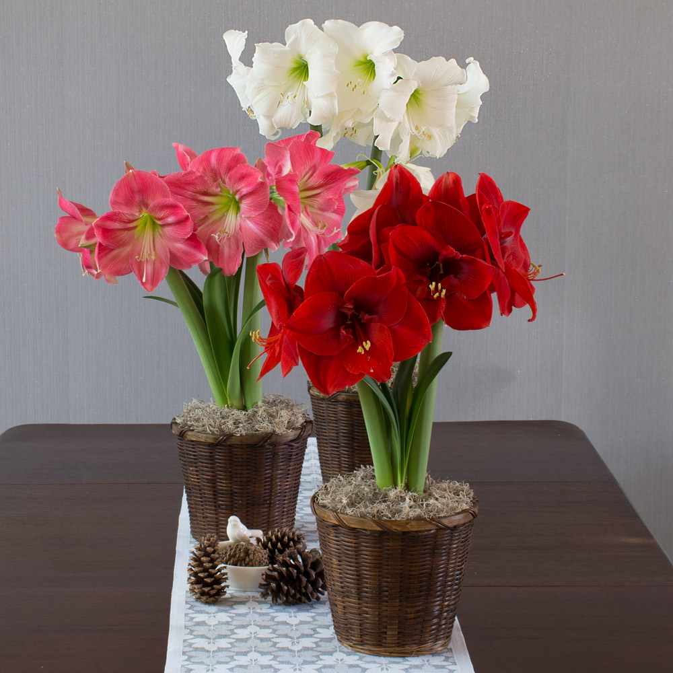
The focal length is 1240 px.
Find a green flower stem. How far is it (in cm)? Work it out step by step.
Location: (424, 415)
Endpoints: (414, 492), (440, 317)
Apparent size = √((440 − 414)² + (492 − 317)²) = 177 px
Actual size ≈ 21.1 cm
Depth = focal length × actual size ÷ apparent size = 1240 × 21.1 ÷ 177 = 147.8 cm
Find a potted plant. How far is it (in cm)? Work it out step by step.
Location: (227, 255)
Endpoints: (204, 154), (244, 517)
Apparent size = √((244 − 204)² + (517 − 154)²) = 365 px
Actual size ≈ 47.5 cm
Depth = focal length × actual size ÷ apparent size = 1240 × 47.5 ÷ 365 = 161.4 cm
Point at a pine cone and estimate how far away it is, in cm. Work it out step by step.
Location: (206, 571)
Endpoints: (206, 536), (208, 602)
Apparent size = √((208 − 206)² + (602 − 536)²) = 66 px
Actual size ≈ 8.7 cm
Depth = focal length × actual size ÷ apparent size = 1240 × 8.7 ÷ 66 = 163.5 cm
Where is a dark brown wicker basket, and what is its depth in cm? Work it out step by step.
Location: (393, 579)
Endpoints: (320, 544), (455, 609)
Apparent size = √((455 − 320)² + (609 − 544)²) = 150 px
Actual size ≈ 17.4 cm
Depth = focal length × actual size ÷ apparent size = 1240 × 17.4 ÷ 150 = 143.8 cm
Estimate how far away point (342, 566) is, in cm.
145.5
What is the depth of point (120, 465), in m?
2.17
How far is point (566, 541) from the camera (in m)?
1.79
